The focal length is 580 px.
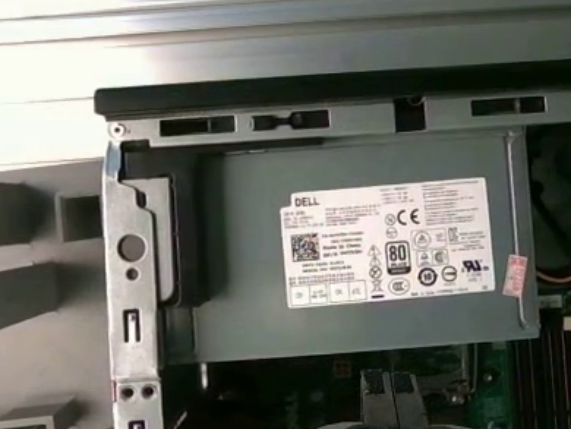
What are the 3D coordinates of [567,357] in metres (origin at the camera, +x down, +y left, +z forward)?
(0.087, -0.170, 0.338)

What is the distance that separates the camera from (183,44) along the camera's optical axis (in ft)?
1.25

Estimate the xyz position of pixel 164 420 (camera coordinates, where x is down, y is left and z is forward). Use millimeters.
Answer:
(72, 41, 212)

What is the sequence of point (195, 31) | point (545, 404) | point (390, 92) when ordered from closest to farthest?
point (390, 92) → point (545, 404) → point (195, 31)

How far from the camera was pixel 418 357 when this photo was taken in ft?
1.13

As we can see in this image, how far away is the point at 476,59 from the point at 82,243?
28.1cm

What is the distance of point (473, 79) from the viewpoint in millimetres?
199

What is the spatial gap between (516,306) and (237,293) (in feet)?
0.34

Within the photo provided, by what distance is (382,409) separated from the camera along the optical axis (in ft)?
0.43

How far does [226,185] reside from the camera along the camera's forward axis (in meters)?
0.22

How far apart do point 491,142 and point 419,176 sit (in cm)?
3.0

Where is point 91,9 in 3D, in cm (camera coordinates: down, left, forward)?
(-13.5, 12.7, 38.7)

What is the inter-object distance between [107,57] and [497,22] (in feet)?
0.84

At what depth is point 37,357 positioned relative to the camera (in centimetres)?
38.9

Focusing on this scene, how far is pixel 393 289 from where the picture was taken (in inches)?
8.42

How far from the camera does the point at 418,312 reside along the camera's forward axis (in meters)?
0.21

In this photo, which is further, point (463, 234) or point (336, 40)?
point (336, 40)

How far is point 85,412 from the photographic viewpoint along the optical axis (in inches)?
15.25

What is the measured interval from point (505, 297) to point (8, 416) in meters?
0.32

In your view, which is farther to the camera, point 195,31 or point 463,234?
point 195,31

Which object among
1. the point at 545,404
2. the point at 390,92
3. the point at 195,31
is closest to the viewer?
the point at 390,92

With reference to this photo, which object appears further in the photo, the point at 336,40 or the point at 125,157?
the point at 336,40
